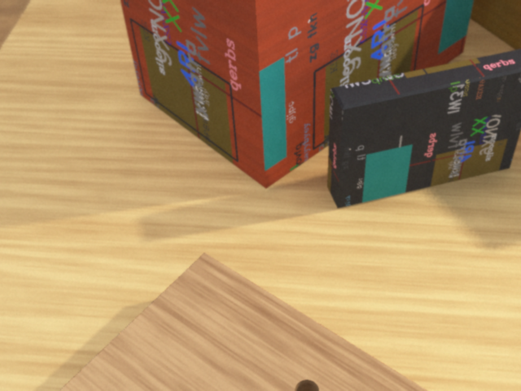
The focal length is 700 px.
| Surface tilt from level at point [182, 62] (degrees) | 90 |
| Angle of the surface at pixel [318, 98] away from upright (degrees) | 0 |
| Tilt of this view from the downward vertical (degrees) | 44 |
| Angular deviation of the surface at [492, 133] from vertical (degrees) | 0 |
